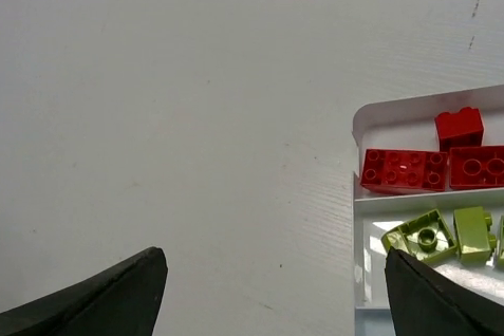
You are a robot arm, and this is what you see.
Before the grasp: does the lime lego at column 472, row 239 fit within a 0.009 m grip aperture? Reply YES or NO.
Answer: NO
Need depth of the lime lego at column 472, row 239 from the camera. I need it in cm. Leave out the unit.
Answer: 27.7
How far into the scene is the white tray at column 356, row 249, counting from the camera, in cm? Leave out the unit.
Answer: 33.0
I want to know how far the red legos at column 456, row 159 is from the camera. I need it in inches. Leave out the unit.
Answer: 12.2
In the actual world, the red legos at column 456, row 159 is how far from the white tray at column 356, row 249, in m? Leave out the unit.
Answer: 0.102
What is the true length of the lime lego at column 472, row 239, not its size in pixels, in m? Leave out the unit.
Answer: 0.040
